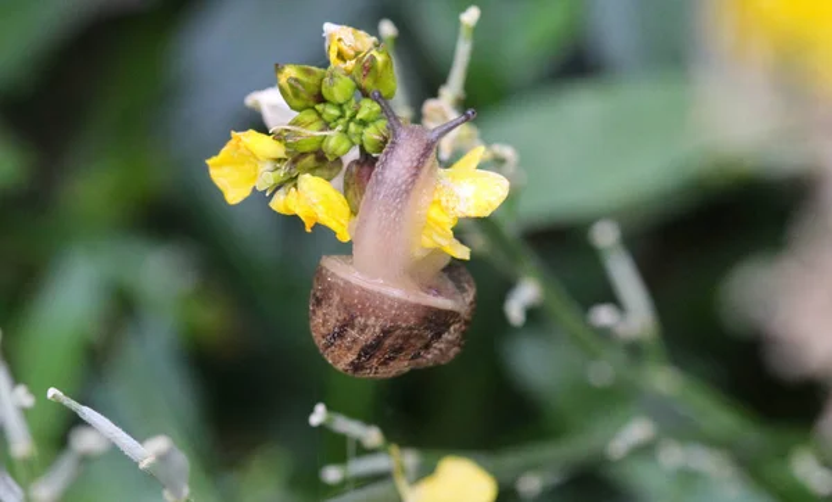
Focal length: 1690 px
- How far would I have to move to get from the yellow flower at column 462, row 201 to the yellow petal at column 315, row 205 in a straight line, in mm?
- 21 mm
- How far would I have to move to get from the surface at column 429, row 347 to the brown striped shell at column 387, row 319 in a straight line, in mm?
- 12 mm
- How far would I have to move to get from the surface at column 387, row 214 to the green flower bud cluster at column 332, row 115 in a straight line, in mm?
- 17 mm
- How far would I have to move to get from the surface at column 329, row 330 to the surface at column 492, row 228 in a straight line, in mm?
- 49 mm
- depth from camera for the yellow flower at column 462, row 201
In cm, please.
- 23.8 cm
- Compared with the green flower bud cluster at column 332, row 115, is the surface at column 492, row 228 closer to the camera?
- no
